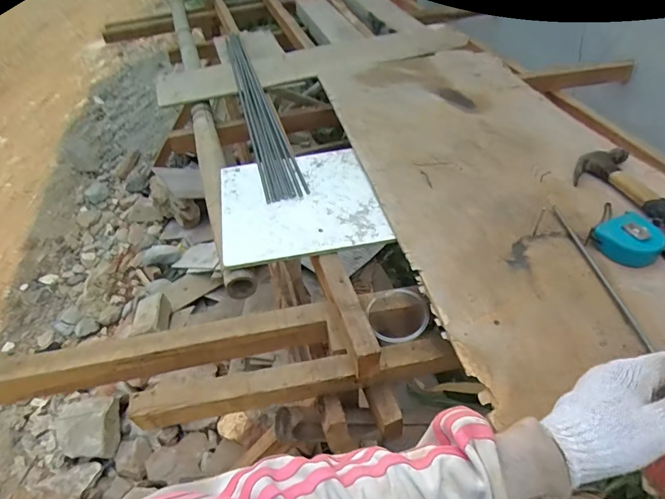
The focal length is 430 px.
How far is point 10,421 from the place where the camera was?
1.474m

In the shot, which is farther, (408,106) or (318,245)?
(408,106)

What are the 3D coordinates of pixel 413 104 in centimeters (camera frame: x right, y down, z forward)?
(19.3, -34.3, 101.8)

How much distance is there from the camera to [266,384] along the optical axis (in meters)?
0.580

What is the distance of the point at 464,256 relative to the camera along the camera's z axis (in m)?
0.643

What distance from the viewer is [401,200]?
748 mm

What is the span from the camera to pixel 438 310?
577 millimetres

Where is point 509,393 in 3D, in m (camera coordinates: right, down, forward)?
(0.198, 0.161, 0.482)

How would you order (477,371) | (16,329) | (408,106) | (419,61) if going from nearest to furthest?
(477,371) → (408,106) → (419,61) → (16,329)

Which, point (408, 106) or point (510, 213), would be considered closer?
point (510, 213)

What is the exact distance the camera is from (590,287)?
0.586 m

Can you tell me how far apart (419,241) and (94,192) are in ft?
7.598

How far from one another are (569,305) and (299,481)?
0.427 meters

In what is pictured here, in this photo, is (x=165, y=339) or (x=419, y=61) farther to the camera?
(x=419, y=61)

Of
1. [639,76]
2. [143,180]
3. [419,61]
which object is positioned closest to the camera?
[419,61]

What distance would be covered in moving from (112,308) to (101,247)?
40.4 centimetres

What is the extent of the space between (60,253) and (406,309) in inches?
85.06

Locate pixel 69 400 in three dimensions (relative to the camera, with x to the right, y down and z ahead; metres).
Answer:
(-0.920, 0.527, 1.506)

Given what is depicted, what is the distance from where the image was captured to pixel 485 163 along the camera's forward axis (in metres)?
0.814

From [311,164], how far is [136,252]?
160.2 centimetres

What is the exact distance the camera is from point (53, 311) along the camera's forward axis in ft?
6.180

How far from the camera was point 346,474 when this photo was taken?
1.105 ft

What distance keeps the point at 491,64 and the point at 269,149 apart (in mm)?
670
